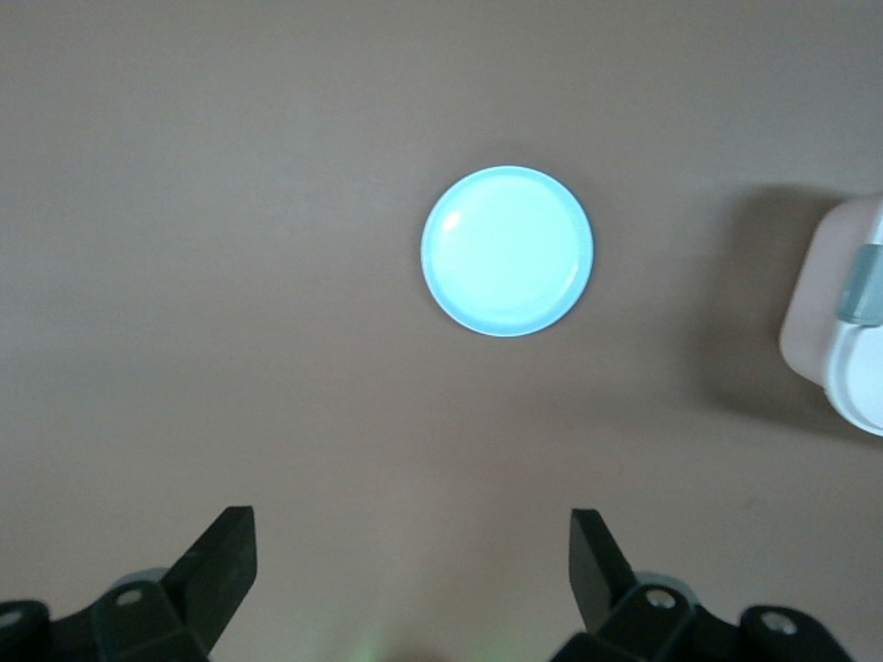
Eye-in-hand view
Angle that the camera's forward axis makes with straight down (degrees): 10 degrees
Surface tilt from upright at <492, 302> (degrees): 90 degrees
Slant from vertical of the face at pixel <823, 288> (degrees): 7 degrees
